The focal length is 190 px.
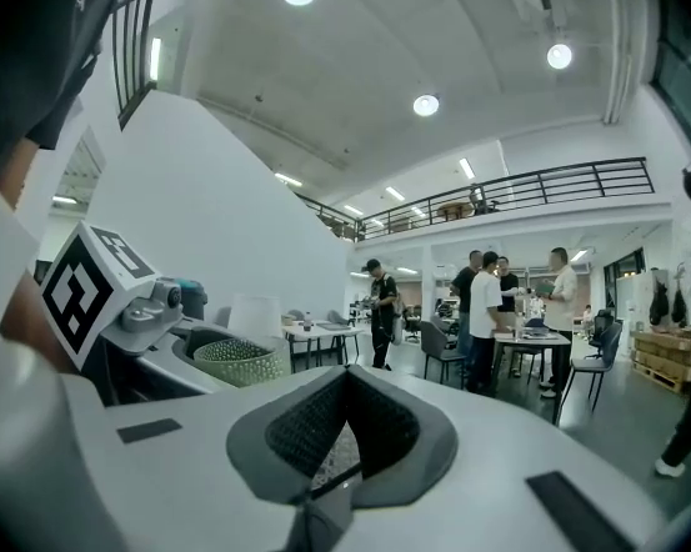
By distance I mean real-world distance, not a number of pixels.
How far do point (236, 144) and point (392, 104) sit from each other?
3.869 m

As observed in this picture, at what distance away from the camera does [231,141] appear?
205.2 centimetres

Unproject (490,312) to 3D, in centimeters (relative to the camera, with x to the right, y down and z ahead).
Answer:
(140.7, 36.3, 155.4)

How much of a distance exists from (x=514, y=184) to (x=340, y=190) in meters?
5.308

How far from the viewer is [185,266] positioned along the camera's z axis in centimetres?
167.8

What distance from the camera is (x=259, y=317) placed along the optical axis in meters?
0.396

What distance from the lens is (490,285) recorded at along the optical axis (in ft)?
5.099

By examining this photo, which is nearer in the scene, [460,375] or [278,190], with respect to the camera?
[460,375]

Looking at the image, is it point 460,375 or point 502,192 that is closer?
point 460,375

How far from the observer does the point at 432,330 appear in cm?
191.3

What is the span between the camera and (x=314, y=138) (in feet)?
15.899

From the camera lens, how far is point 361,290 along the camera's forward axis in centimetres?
833.2

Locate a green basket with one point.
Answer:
(235, 361)

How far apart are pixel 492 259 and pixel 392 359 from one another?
7.574ft

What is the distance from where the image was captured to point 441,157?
13.528 ft

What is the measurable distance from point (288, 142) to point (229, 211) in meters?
4.330

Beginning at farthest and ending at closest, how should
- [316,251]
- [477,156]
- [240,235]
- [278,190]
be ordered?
[477,156]
[316,251]
[278,190]
[240,235]

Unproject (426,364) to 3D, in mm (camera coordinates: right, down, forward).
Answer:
(1009, 1101, 2124)
